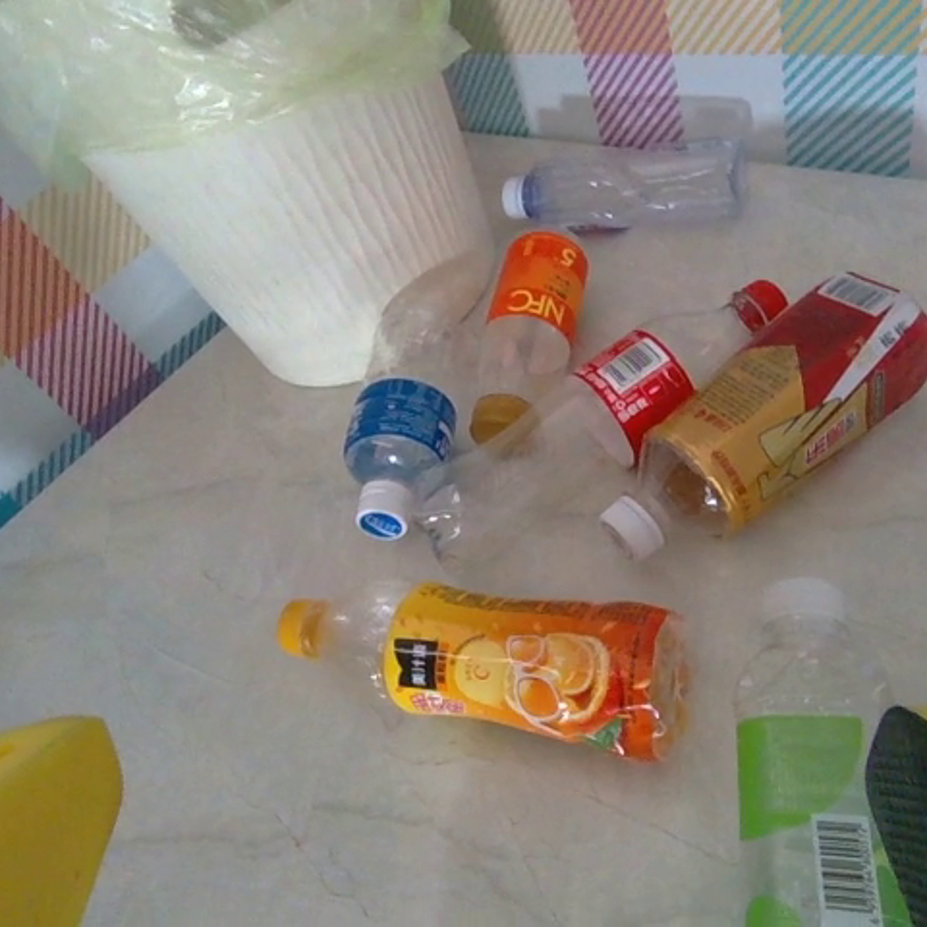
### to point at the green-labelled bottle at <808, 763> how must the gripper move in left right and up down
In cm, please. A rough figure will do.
11 right, 13 down

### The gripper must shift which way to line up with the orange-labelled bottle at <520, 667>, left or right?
right

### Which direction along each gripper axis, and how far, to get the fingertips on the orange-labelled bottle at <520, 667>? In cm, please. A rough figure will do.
1 right, 14 down, 18 forward

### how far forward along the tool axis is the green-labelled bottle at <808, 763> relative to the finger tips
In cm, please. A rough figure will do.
12

